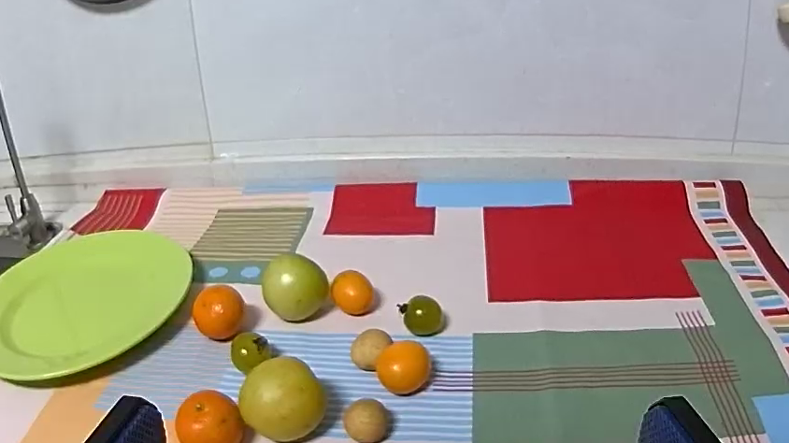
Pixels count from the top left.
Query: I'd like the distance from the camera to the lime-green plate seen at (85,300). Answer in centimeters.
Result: ~45.7 cm.
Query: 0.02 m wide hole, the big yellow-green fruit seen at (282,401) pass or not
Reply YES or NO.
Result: NO.
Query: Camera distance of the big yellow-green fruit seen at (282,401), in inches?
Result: ~12.2 in.
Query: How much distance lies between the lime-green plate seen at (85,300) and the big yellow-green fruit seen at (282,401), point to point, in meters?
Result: ~0.264 m.
